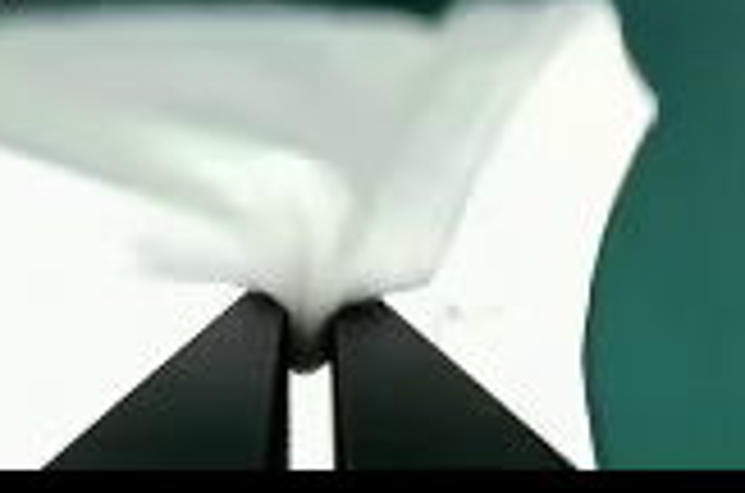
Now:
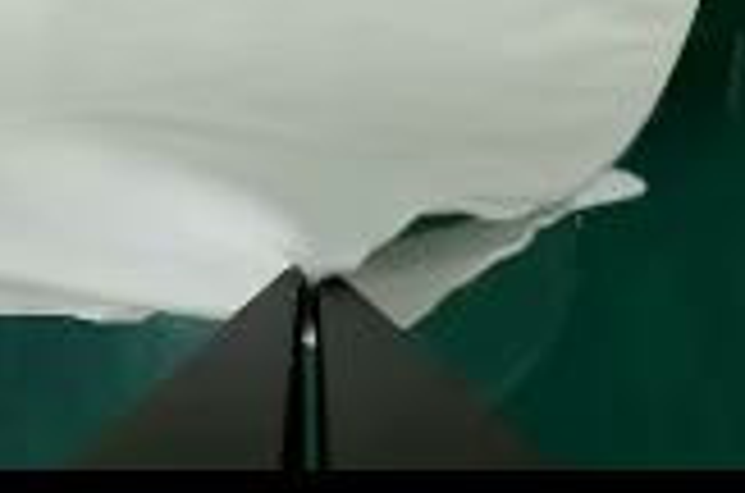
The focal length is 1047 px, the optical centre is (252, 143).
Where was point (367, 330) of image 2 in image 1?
on the gripper
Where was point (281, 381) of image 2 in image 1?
on the gripper
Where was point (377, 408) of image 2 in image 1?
on the gripper
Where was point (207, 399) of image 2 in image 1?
on the gripper
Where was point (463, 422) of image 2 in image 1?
on the gripper
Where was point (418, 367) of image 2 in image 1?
on the gripper
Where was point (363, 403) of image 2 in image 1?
on the gripper
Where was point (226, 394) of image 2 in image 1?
on the gripper
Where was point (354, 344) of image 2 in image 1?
on the gripper
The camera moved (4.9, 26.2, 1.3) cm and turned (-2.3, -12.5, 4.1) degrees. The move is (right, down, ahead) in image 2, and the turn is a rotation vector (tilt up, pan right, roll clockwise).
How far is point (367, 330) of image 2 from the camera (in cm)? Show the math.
In image 1: it moves with the camera, so can't triangulate
Depth ~ 14.2 cm
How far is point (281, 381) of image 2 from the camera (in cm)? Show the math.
In image 1: it moves with the camera, so can't triangulate
Depth ~ 12.5 cm
